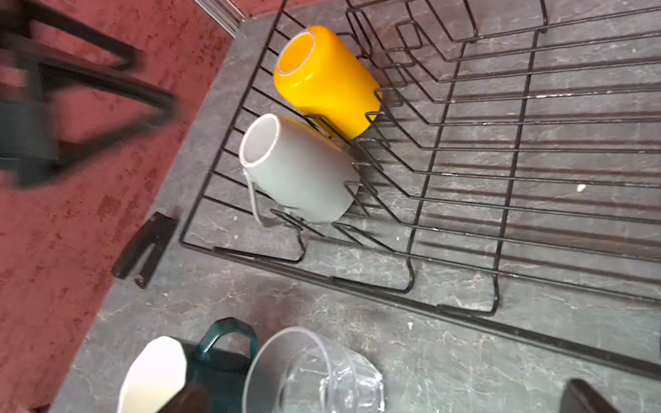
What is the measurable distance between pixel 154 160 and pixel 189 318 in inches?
14.04

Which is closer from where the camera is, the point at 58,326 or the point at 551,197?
the point at 551,197

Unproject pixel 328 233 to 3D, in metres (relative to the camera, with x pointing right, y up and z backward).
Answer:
(0.001, -0.027, -0.457)

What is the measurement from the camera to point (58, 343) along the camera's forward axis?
2.364 ft

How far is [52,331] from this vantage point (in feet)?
2.339

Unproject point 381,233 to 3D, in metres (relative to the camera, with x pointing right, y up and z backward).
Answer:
(0.056, -0.025, -0.412)

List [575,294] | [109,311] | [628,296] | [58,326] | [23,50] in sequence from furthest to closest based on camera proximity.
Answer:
[58,326]
[109,311]
[575,294]
[628,296]
[23,50]

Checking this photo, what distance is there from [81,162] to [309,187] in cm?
19.7

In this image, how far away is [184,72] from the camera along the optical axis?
2.653 ft

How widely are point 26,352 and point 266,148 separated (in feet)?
1.881

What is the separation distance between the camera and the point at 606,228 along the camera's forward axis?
284 mm

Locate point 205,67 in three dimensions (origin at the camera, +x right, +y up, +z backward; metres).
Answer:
(-0.251, 0.270, -0.839)

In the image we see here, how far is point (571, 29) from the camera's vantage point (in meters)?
0.359

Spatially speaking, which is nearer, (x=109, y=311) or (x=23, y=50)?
(x=23, y=50)

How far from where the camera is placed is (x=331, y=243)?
17.75 inches

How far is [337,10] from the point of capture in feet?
2.041

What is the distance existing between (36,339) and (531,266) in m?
0.747

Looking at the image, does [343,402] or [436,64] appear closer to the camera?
[343,402]

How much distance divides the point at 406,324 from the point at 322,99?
8.61 inches

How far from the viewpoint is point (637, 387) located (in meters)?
0.243

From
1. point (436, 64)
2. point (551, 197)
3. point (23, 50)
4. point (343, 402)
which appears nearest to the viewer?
point (23, 50)

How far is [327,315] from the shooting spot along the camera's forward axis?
41.8 centimetres

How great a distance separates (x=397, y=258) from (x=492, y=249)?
0.094m
